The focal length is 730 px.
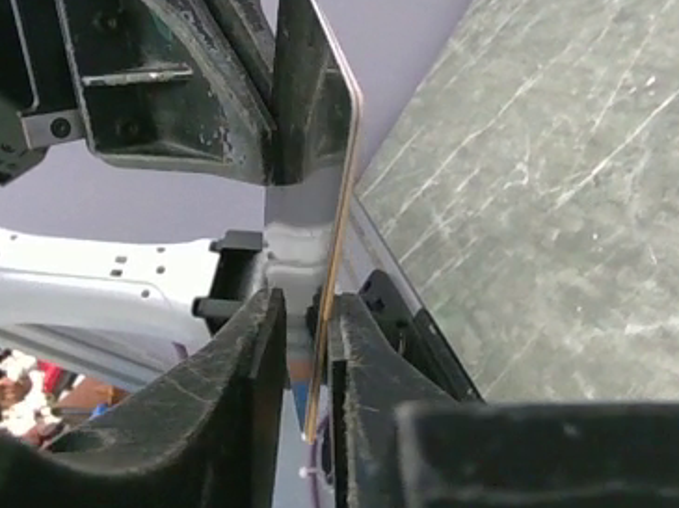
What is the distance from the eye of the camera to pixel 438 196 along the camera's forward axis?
0.605 metres

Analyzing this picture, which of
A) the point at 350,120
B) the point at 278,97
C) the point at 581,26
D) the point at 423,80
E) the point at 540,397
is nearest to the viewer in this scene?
the point at 350,120

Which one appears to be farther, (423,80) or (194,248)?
(423,80)

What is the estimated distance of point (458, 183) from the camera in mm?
584

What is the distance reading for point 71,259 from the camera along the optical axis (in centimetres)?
48.6

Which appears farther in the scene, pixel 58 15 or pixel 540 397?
pixel 540 397

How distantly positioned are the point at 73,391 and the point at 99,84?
84.5 cm

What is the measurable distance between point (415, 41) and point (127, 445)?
2.314 ft

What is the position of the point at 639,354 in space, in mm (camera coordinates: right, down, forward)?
(146, 49, 361)

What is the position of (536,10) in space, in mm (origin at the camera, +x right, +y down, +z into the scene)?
(162, -200, 590)

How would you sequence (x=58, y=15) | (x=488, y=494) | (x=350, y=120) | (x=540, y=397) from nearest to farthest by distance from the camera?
(x=488, y=494) → (x=350, y=120) → (x=58, y=15) → (x=540, y=397)

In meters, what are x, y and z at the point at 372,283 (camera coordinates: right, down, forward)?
(0.028, 0.024, 0.619)

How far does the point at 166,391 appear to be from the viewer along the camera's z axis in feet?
0.309

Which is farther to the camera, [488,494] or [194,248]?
[194,248]

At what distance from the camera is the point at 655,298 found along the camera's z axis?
0.366 meters

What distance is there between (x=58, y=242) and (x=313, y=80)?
0.409 m

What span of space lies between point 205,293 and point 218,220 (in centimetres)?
32.3

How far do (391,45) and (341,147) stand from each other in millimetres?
640

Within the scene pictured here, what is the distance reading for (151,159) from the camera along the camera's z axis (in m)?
0.195

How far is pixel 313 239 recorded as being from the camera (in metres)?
0.142

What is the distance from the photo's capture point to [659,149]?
40.6 centimetres

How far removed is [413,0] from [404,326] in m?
0.353

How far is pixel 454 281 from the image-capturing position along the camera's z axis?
532mm
